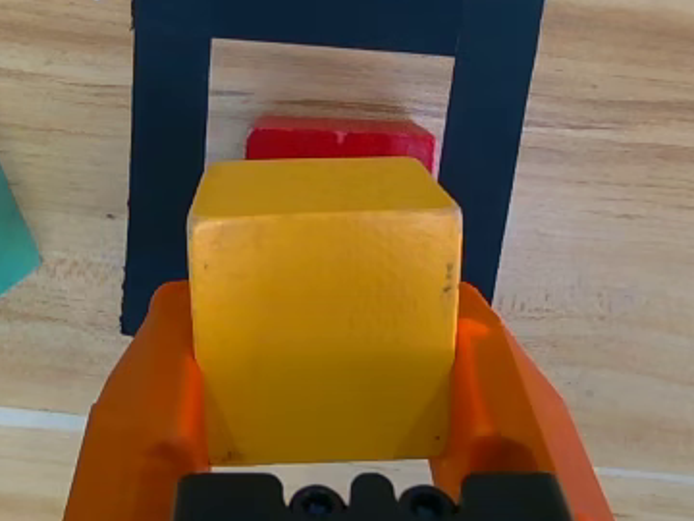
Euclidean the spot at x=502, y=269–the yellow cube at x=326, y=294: 109 mm.
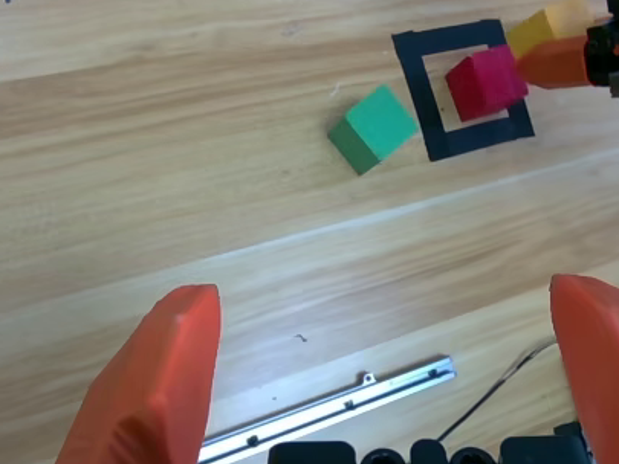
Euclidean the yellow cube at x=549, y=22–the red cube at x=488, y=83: 66 mm.
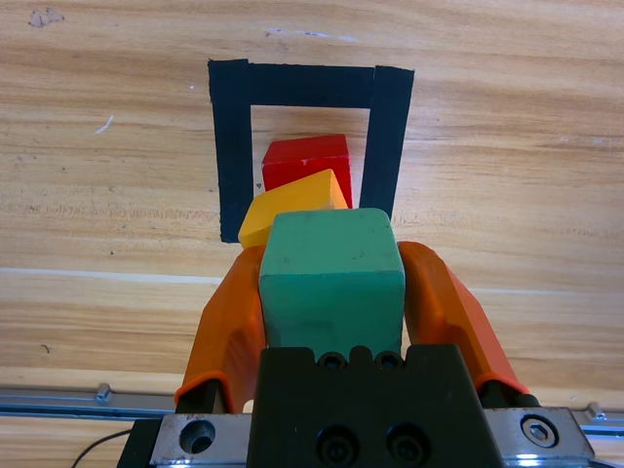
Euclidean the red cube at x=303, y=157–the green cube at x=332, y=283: 82 mm.
